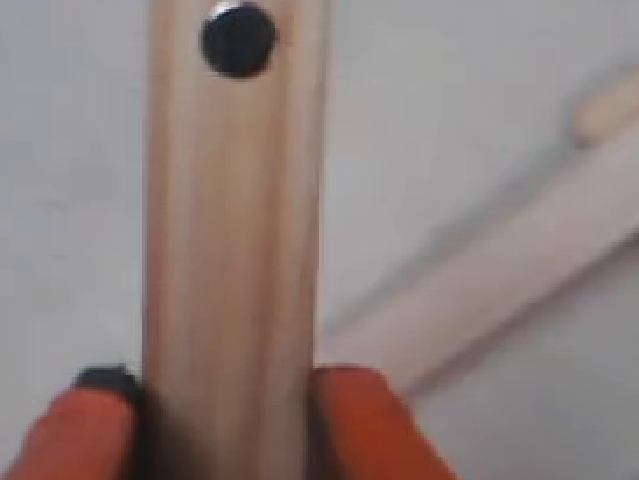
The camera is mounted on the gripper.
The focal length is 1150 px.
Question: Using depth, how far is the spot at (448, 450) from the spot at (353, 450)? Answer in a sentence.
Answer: The distance of the spot at (448, 450) from the spot at (353, 450) is about 15.4 cm.

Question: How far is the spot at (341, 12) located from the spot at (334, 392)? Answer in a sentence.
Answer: The estimated distance from the spot at (334, 392) to the spot at (341, 12) is 12.7 cm.

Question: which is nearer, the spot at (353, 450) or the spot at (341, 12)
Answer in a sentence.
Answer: Between the spot at (353, 450) and the spot at (341, 12), the one that comes first in depth is the spot at (353, 450).

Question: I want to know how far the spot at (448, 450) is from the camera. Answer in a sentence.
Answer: The spot at (448, 450) lies at roughly 24.6 cm from the camera.

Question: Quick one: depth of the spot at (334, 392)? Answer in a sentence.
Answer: The distance from the camera to the spot at (334, 392) comes out to 11.0 cm.

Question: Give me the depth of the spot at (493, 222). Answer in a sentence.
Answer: The spot at (493, 222) sits 23.7 cm from the camera.

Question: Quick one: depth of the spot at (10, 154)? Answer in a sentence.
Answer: The distance between the lens and the spot at (10, 154) is 21.7 cm.

